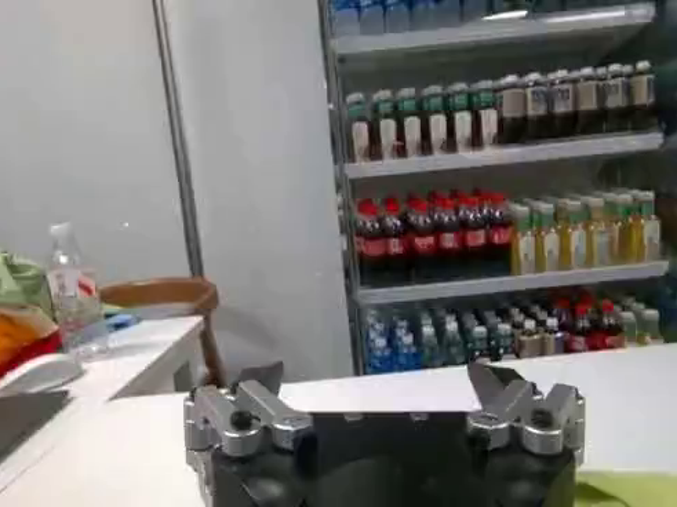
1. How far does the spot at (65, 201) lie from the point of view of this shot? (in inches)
Roughly 74.6 inches from the viewpoint.
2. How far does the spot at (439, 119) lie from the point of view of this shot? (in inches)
Roughly 49.6 inches from the viewpoint.
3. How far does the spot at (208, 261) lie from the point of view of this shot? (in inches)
Roughly 75.0 inches from the viewpoint.
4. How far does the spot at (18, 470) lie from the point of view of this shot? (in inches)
Roughly 17.8 inches from the viewpoint.
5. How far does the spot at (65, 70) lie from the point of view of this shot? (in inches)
Roughly 71.4 inches from the viewpoint.
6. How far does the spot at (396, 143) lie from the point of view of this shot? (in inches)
Roughly 50.9 inches from the viewpoint.
